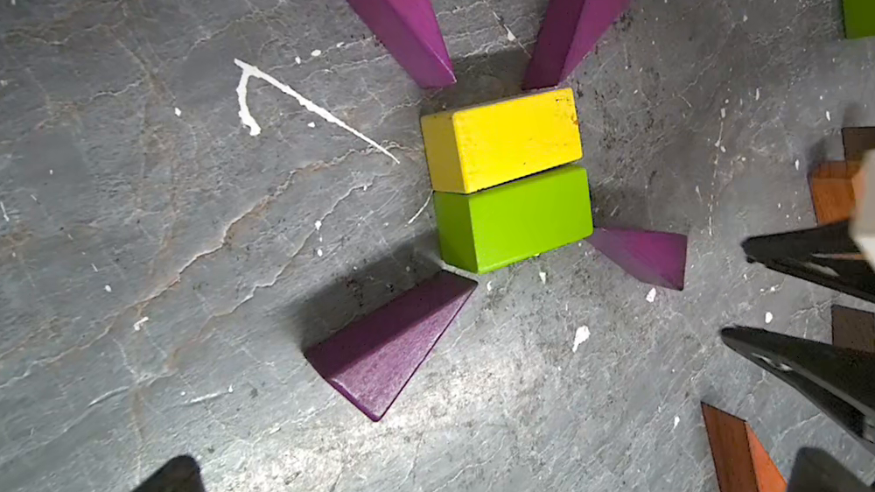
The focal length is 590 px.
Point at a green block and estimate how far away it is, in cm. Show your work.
Location: (507, 222)
Edge pixels: (439, 236), (589, 206)
Size in pixels = sqrt((589 - 439)**2 + (236 - 206)**2) = 153 px
Real size ~ 6.5 cm
Distance from the camera = focal length * real size / size in pixels = 590 * 6.5 / 153 = 25.1 cm
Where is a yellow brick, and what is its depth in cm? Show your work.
Location: (494, 143)
Edge pixels: (427, 158), (577, 126)
Size in pixels = sqrt((577 - 427)**2 + (158 - 126)**2) = 153 px
Real size ~ 6.4 cm
Distance from the camera = focal length * real size / size in pixels = 590 * 6.4 / 153 = 24.7 cm
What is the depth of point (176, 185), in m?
0.193
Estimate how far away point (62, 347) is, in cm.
17.7
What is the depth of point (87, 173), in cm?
18.0
